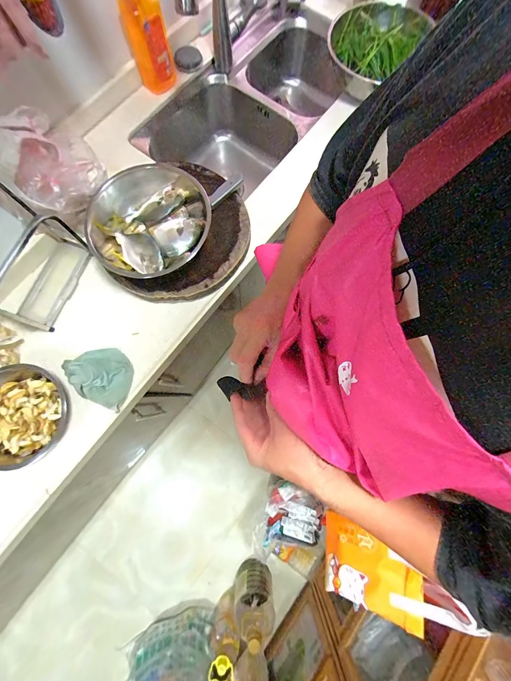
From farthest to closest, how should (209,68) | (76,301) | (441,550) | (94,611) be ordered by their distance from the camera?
(94,611) → (209,68) → (76,301) → (441,550)

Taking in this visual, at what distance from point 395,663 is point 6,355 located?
4.272ft

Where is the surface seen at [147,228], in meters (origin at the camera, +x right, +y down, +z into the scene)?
(-0.247, -0.256, 0.602)

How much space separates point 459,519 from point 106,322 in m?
0.713

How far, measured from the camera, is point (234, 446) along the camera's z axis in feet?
4.237

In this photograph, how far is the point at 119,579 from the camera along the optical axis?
3.759 ft

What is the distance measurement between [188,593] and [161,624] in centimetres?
13.6

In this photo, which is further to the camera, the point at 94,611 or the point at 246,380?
the point at 94,611

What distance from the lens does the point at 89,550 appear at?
46.00 inches

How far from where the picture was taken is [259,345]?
32.8cm

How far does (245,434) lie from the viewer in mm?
341

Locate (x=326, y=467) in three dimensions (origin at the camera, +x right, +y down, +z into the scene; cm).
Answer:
(8.7, 15.5, 32.3)

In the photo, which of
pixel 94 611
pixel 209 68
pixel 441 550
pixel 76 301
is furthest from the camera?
pixel 94 611

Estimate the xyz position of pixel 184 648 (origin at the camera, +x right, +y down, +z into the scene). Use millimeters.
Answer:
(-273, 1183, 1017)

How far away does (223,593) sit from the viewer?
1.219 metres

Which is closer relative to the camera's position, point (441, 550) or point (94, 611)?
point (441, 550)

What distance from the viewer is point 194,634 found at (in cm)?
109.7

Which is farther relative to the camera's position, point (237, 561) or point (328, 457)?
point (237, 561)

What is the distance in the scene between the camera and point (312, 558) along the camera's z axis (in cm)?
121.0

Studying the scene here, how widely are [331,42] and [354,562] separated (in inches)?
57.18

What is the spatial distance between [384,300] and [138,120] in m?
1.103

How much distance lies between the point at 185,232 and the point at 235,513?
50.14 inches

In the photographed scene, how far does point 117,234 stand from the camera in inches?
23.66
